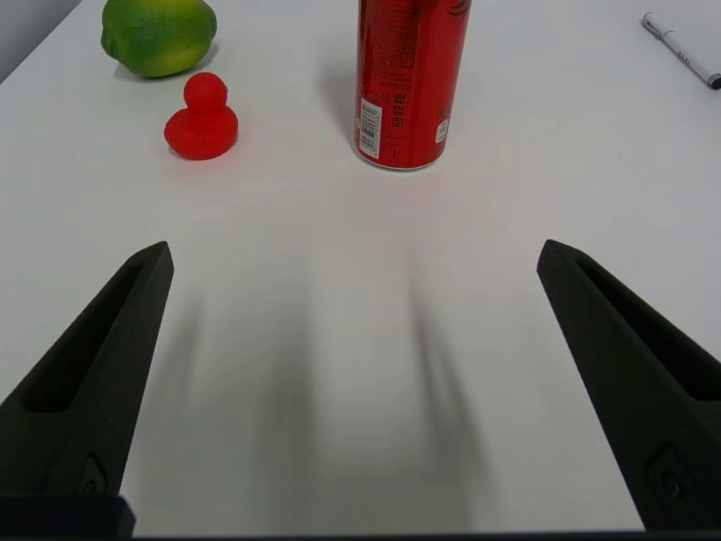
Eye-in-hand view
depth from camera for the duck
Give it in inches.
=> 11.7 inches
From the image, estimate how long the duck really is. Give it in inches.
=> 2.0 inches
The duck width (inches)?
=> 1.4 inches
